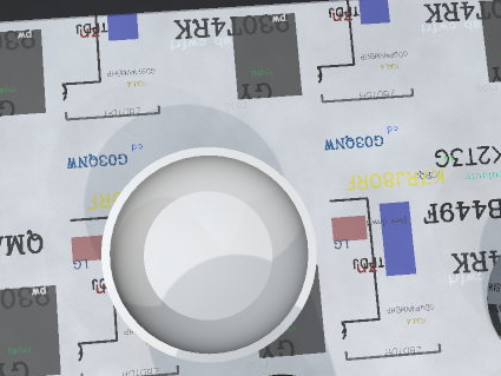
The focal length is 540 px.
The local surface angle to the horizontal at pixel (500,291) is 90°.
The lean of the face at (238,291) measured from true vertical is 90°.
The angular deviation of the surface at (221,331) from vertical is 42°.
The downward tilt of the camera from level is 79°.
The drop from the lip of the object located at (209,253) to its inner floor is 0.028 m.
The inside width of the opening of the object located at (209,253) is 0.105 m.
